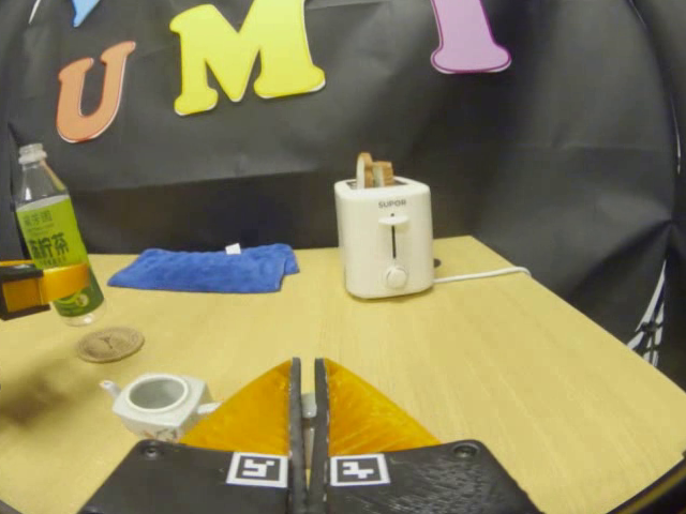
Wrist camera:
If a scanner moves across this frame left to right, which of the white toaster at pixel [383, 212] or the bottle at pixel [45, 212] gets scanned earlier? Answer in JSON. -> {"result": "the bottle"}
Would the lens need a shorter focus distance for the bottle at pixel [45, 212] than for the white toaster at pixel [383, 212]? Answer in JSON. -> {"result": "yes"}
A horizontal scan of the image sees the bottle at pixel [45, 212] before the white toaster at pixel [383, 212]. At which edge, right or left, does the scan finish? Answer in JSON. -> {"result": "right"}
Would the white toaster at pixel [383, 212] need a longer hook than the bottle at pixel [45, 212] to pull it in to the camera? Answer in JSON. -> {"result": "yes"}
